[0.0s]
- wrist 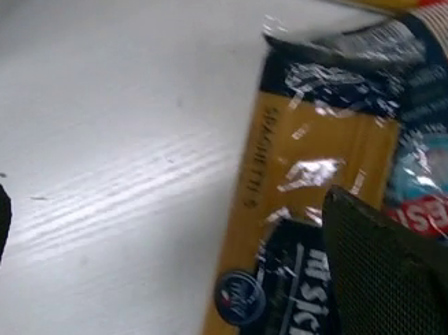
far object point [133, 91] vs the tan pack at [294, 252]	point [133, 91]
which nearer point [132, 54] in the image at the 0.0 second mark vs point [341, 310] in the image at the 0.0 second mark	point [341, 310] in the image at the 0.0 second mark
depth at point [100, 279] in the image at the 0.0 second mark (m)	0.358
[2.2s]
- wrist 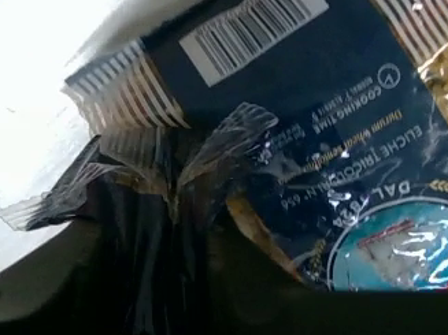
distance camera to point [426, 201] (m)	0.164
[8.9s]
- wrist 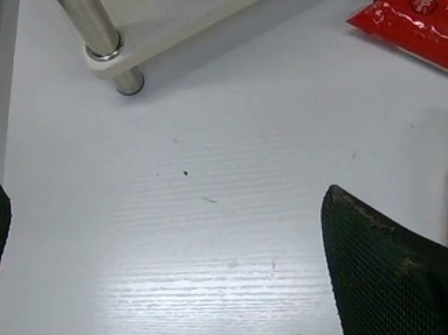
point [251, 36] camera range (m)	0.464
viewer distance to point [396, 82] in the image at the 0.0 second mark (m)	0.292
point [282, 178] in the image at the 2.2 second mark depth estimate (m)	0.160
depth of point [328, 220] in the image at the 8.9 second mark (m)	0.143
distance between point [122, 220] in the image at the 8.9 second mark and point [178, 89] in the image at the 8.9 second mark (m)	0.121
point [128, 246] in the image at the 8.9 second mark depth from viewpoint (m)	0.418
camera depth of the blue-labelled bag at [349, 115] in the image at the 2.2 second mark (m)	0.156
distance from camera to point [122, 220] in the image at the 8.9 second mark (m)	0.425
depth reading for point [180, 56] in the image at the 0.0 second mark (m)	0.366
